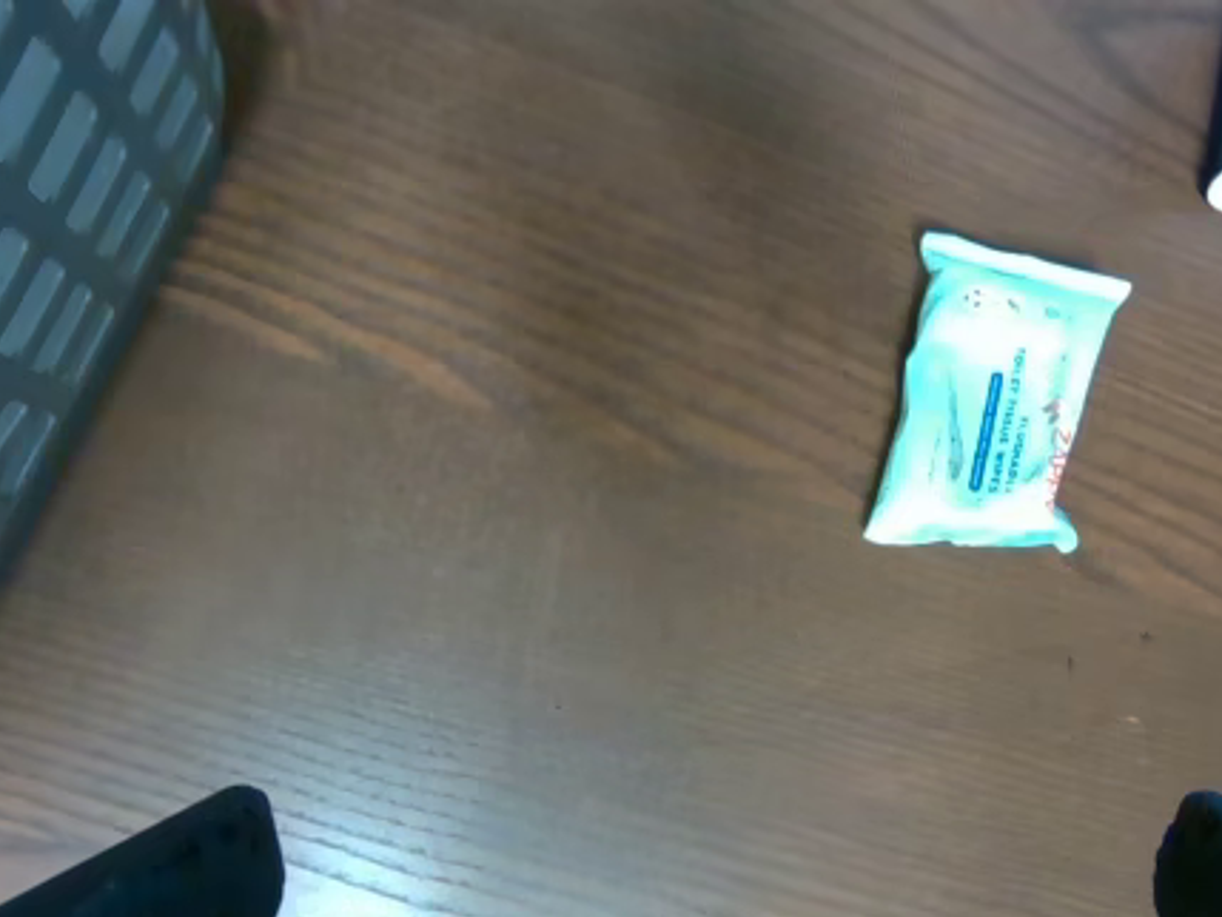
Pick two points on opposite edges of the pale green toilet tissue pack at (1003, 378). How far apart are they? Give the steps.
Actual span ~ 12.0 cm
Edges: (971, 546), (1027, 258)
Span in the image = sqrt((1027 - 971)**2 + (546 - 258)**2) = 293 px
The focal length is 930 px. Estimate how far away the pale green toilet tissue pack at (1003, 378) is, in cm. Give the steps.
Distance = focal length * actual span / span in the image = 930 * 12.0 / 293 = 38.1 cm
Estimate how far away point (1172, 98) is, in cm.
43.1
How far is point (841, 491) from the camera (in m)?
0.379
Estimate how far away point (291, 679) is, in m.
0.328
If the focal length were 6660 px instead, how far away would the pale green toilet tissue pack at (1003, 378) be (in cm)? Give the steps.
Distance = focal length * actual span / span in the image = 6660 * 12.0 / 293 = 272.8 cm
